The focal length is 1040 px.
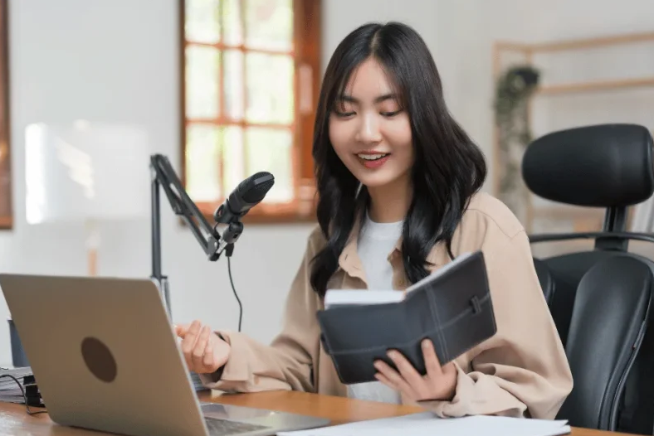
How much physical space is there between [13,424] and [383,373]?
53cm

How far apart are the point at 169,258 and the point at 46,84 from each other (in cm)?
79

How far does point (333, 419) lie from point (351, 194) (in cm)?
60

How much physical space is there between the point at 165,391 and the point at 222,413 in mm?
265

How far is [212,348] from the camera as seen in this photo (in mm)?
1644

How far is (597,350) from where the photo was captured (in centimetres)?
186

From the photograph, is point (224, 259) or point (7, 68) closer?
point (7, 68)

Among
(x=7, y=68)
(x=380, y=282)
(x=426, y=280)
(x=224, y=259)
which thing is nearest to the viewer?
(x=426, y=280)

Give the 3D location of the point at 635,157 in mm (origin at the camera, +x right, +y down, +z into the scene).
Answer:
(576, -112, 1964)

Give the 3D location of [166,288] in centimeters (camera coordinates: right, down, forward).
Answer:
(-41, 18, 264)

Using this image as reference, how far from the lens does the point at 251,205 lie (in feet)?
5.46

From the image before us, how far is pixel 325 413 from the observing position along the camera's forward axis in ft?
4.87

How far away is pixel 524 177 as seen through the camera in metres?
2.12

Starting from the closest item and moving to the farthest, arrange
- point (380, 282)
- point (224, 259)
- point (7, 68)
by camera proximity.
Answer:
1. point (380, 282)
2. point (7, 68)
3. point (224, 259)

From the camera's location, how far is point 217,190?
407cm

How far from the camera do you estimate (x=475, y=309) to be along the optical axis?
1285 millimetres

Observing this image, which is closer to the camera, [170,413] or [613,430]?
[170,413]

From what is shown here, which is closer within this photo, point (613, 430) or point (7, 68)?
point (613, 430)

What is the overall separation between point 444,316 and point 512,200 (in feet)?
11.7

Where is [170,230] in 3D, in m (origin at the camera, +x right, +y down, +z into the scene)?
(-0.59, 0.05, 3.87)

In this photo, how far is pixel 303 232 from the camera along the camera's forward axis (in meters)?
4.35

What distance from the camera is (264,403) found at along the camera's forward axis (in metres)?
1.60

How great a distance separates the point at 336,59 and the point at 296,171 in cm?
261
